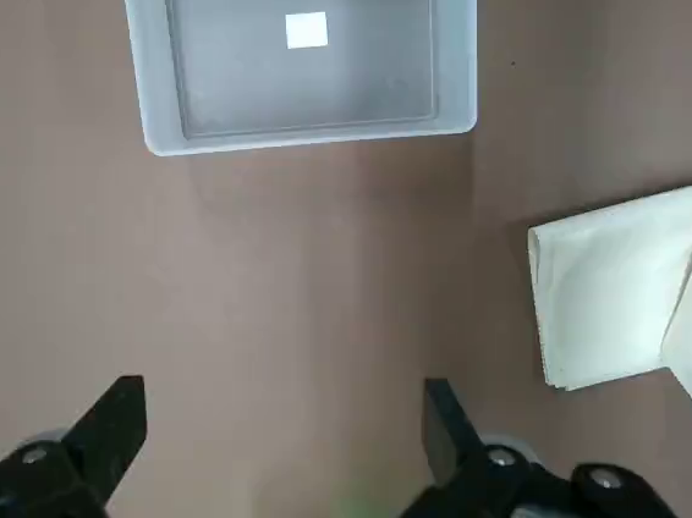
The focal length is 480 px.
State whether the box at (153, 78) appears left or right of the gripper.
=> left
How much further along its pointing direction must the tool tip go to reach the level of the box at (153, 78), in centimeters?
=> 35.0
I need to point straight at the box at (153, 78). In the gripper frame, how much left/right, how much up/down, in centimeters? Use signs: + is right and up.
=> [-16.1, 16.4]
